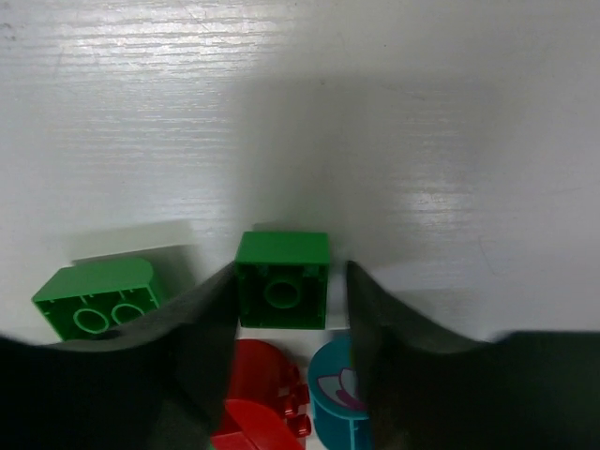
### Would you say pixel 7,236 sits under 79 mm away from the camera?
no

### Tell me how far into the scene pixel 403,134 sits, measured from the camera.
around 121 mm

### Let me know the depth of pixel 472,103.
around 116 mm

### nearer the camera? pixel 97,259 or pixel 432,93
pixel 432,93

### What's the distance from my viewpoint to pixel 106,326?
around 141 mm

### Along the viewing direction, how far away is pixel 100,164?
around 129 mm

